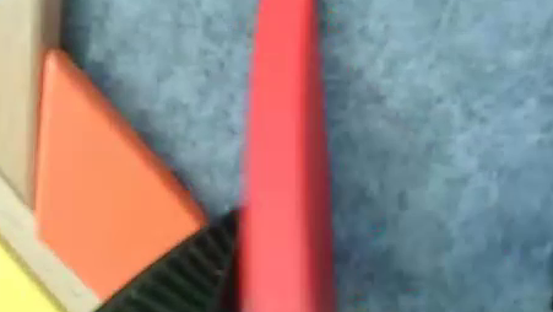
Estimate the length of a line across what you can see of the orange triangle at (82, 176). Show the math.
Real size ≈ 2.6 cm
Opposite edges: (35, 218), (134, 131)
Apparent size = sqrt((134 - 35)^2 + (218 - 131)^2) = 132 px
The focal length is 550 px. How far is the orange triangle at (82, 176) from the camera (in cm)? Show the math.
Distance = focal length * real size / apparent size = 550 * 2.6 / 132 = 10.8 cm
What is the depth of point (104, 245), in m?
0.106
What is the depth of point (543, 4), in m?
0.091
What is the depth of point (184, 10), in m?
0.096
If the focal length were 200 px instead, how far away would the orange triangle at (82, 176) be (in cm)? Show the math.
Distance = focal length * real size / apparent size = 200 * 2.6 / 132 = 3.9 cm
